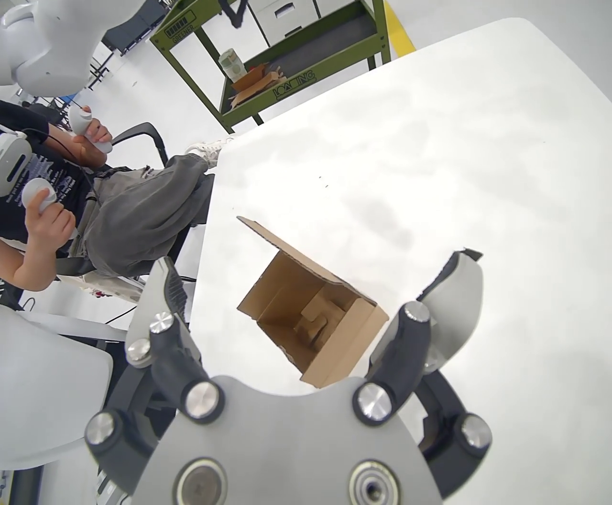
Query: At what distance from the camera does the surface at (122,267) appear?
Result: about 47.7 cm
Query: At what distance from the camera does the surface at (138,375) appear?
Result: about 6.9 cm
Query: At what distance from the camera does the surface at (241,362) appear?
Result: about 29.6 cm
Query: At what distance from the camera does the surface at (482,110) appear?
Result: about 26.6 cm
